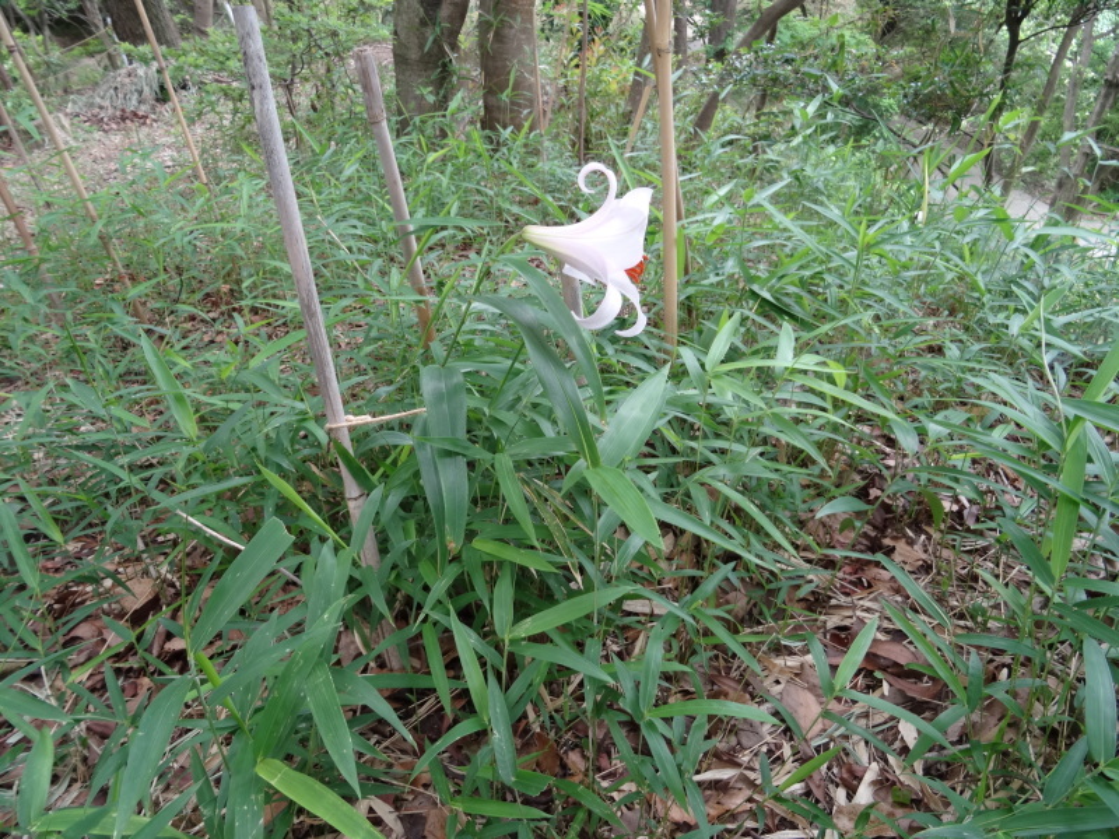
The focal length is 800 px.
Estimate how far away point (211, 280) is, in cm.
177.9
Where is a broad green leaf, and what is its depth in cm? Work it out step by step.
Pixel: (551, 375)
Opposite edges: (505, 297), (599, 462)
Size in pixels = √((599 - 505)² + (462 - 297)²) = 190 px
Actual size ≈ 16.7 cm
Depth = focal length · actual size / size in pixels = 800 · 16.7 / 190 = 70.3 cm
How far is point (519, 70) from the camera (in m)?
2.33
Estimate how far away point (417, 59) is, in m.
2.51
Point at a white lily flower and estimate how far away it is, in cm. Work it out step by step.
Pixel: (603, 249)
Opposite edges: (596, 164), (620, 334)
Size in pixels = √((620 - 596)² + (334 - 164)²) = 172 px
Actual size ≈ 16.7 cm
Depth = focal length · actual size / size in pixels = 800 · 16.7 / 172 = 77.7 cm
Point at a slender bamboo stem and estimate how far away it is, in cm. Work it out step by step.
Pixel: (393, 181)
Opposite edges: (362, 46), (430, 343)
Size in pixels = √((430 - 362)² + (343 - 46)²) = 305 px
Actual size ≈ 34.3 cm
Depth = focal length · actual size / size in pixels = 800 · 34.3 / 305 = 90.0 cm
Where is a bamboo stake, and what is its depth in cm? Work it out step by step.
Pixel: (300, 257)
Opposite edges: (238, 6), (389, 655)
Size in pixels = √((389 - 238)² + (655 - 6)²) = 666 px
Actual size ≈ 58.3 cm
Depth = focal length · actual size / size in pixels = 800 · 58.3 / 666 = 70.0 cm
